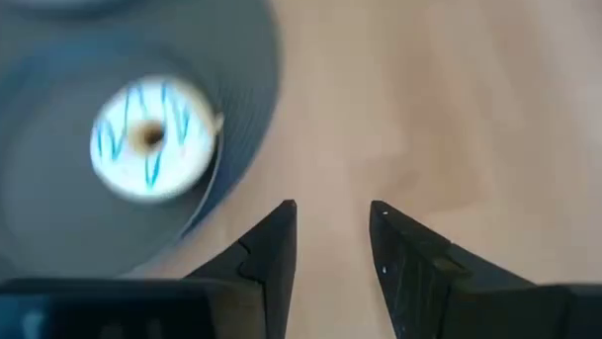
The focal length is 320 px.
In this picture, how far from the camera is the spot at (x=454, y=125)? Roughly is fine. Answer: around 10 inches
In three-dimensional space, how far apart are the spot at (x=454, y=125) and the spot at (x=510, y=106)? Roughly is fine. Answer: around 2 inches
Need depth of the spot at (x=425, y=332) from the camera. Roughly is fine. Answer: around 3 inches
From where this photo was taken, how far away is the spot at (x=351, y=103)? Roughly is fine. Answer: around 10 inches
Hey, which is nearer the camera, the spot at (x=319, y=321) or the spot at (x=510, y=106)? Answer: the spot at (x=319, y=321)
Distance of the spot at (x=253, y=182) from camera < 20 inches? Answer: yes
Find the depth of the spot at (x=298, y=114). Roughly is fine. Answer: around 10 inches
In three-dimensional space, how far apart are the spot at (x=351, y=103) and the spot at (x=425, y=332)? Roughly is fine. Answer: around 8 inches
